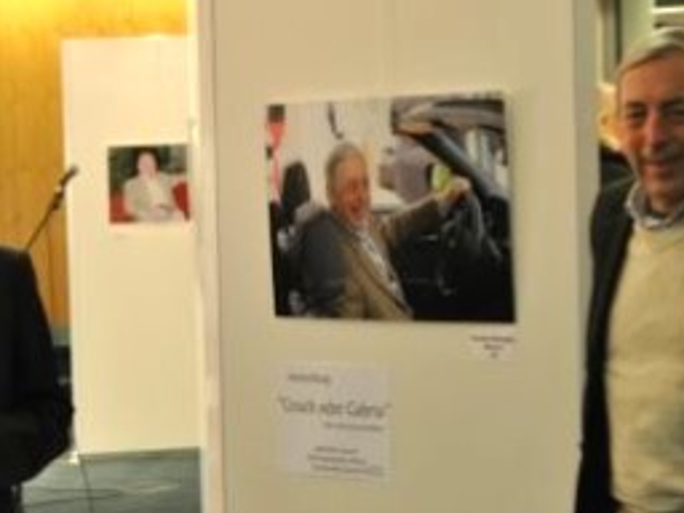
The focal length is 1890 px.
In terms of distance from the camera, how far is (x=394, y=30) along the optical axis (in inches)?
131

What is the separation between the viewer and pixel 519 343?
324 centimetres

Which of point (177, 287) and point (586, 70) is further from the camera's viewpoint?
point (177, 287)

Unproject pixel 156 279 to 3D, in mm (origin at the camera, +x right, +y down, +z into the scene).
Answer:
(-894, 110, 9103)

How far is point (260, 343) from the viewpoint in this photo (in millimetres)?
3539

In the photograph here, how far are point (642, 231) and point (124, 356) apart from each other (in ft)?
21.2

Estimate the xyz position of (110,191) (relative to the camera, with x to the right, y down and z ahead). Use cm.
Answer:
(-112, -32, 915)

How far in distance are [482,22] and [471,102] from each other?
137mm

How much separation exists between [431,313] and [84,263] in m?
5.87

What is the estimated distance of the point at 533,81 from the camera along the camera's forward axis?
3177 millimetres

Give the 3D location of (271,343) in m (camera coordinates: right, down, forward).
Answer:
(-0.13, 0.16, 3.53)

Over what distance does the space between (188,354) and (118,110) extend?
4.03 feet

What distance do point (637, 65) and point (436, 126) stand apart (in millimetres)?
506

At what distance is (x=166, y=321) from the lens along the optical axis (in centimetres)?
913

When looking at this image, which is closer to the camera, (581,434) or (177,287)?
(581,434)

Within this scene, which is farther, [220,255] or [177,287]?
[177,287]

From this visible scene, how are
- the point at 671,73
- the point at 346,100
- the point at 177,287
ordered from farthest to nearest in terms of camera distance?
the point at 177,287 → the point at 346,100 → the point at 671,73

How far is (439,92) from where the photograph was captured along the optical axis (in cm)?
328

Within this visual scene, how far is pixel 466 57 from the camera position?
3.25 meters

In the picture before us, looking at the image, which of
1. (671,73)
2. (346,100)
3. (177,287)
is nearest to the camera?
(671,73)

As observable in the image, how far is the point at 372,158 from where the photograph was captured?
3.34 m

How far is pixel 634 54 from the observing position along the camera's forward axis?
2.91 m

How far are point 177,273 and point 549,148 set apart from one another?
605 cm
